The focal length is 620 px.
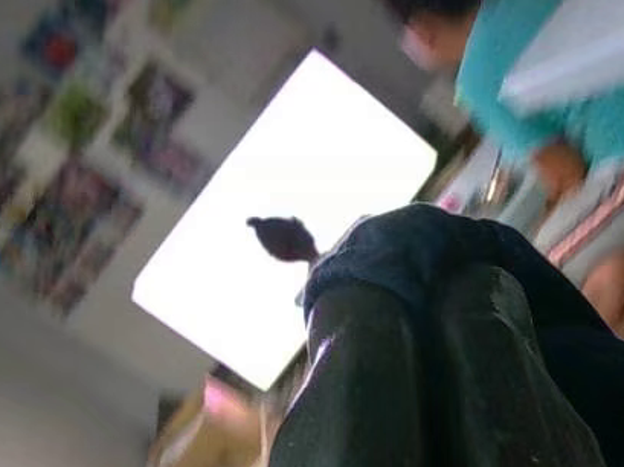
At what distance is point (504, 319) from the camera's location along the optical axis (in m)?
0.072

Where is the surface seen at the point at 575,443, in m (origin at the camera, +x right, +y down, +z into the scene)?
(0.026, 0.021, 0.058)

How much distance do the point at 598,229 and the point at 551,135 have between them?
19.5 centimetres

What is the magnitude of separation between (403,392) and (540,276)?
0.195 ft

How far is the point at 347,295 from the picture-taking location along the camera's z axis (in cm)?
7.9

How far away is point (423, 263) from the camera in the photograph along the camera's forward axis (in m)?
0.086

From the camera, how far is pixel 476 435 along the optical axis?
60 mm

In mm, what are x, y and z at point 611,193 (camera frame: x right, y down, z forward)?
(538, -74, 1069)

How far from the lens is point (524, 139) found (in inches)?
44.96

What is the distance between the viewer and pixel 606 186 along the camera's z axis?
1.091 m

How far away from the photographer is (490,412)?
0.061 meters

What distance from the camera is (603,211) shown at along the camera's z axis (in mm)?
1066

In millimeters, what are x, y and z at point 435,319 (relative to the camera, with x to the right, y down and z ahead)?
(15, 11, 76)

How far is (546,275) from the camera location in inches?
4.50
